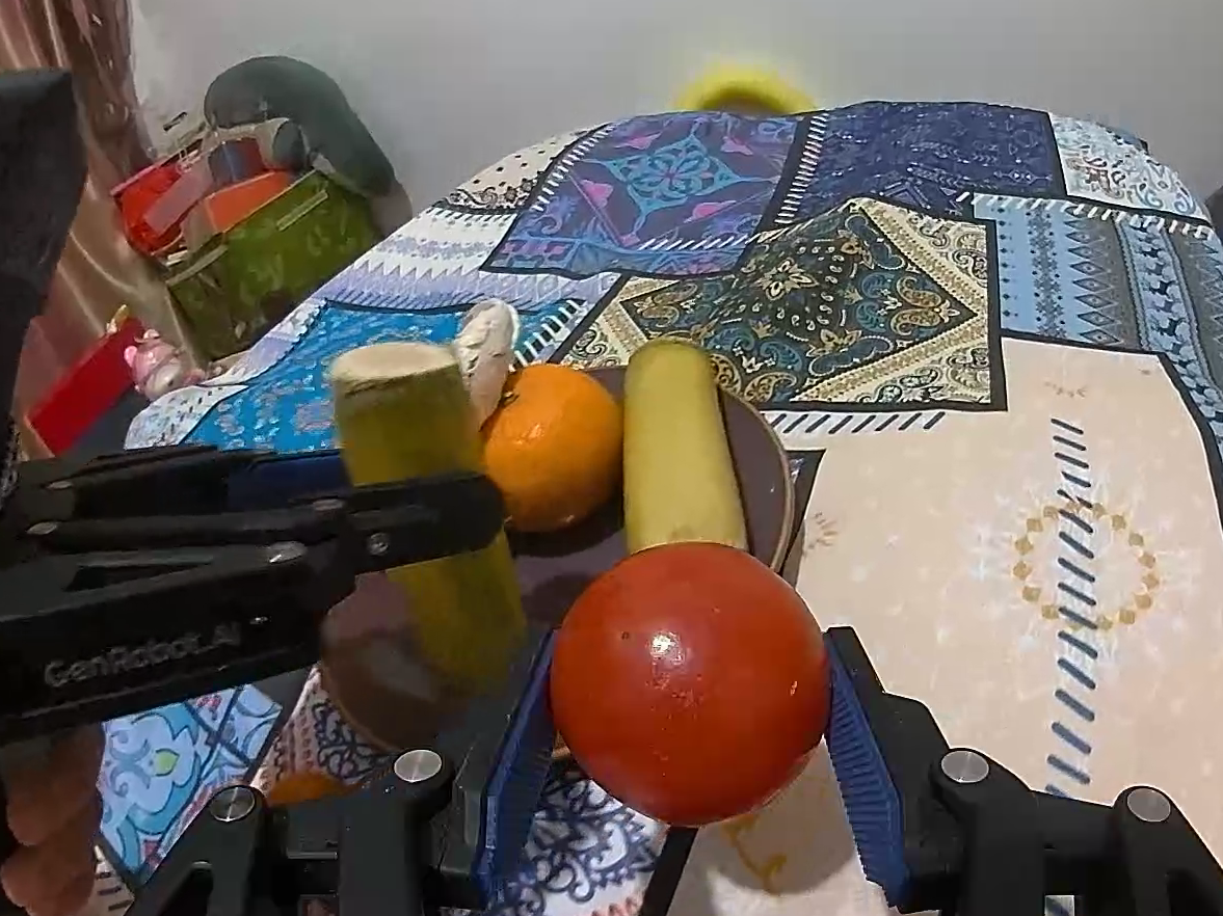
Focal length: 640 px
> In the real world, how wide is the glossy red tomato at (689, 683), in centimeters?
4.4 centimeters
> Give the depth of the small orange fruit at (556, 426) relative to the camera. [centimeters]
21.6 centimeters
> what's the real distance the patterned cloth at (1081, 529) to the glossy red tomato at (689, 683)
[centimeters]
17.3 centimeters
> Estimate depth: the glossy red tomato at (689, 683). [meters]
0.088 meters
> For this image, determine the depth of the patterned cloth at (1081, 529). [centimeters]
19.3 centimeters
